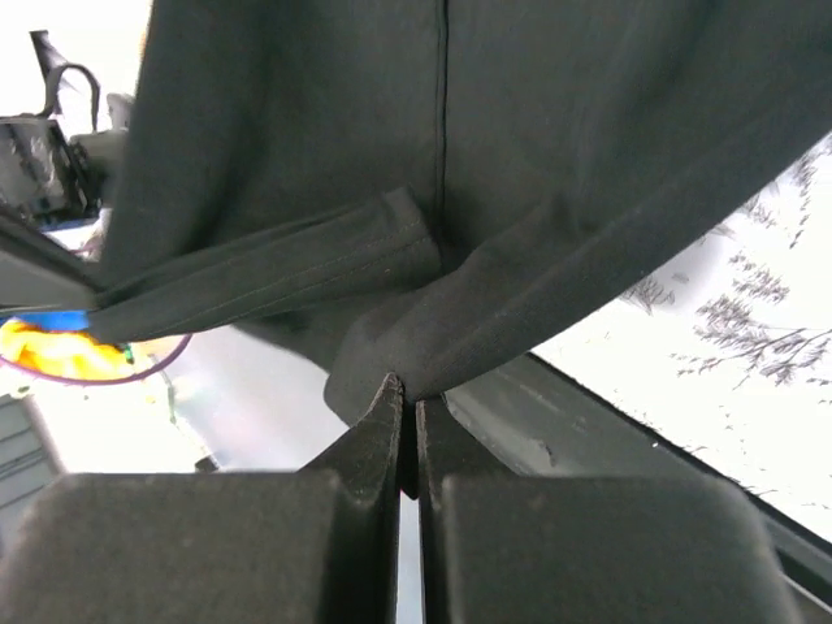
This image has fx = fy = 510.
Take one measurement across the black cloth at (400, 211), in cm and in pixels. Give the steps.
Real size: about 20.9 cm
Endpoints: (115, 211), (729, 211)
Size in the image = 729 - 115 = 614 px
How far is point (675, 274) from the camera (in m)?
0.170
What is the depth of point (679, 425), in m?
0.189
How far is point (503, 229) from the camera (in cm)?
20.9
